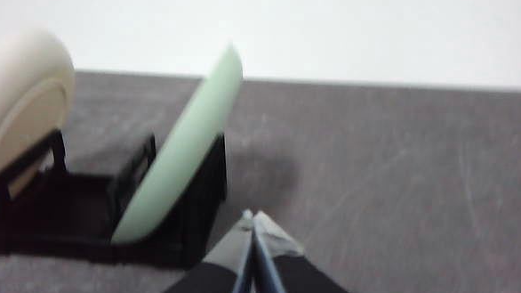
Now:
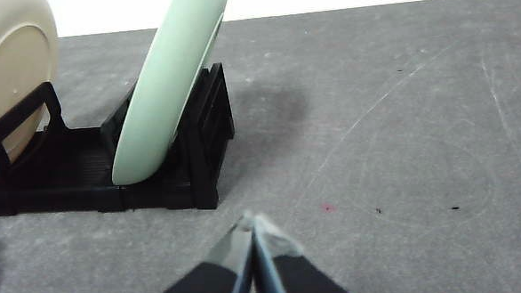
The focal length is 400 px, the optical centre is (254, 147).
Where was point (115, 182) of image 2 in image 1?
[114, 240]
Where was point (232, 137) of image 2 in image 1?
[224, 201]
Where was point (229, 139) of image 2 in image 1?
[221, 203]
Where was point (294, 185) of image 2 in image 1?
hidden
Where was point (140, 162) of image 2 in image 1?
[141, 226]
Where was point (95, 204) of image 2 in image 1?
[87, 254]
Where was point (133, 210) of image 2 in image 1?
[123, 265]
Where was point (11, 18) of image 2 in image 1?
[39, 75]
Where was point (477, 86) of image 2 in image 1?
[453, 180]
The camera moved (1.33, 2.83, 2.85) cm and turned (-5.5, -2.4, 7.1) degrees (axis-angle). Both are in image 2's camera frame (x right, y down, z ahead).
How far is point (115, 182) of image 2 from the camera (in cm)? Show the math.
In image 1: (114, 240)
Lens distortion: small
With the camera's turn undone = (114, 240) rotated by (5.5, 2.4, -7.1) degrees = (145, 214)
Disparity in y = 214 − 182 = 32 px
Pixels from centre = 214 − 147 = 67 px
Depth = (focal length × move down − pixels from centre × move ahead) / disparity = (400 × 2.83 − 67 × 2.85) / 32 = (1132 − 190.95) / 32 = 941.05 / 32 = 29.4 cm
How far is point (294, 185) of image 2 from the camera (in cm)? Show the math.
In image 1: hidden, so can't triangulate
Depth ≈ 33.4 cm
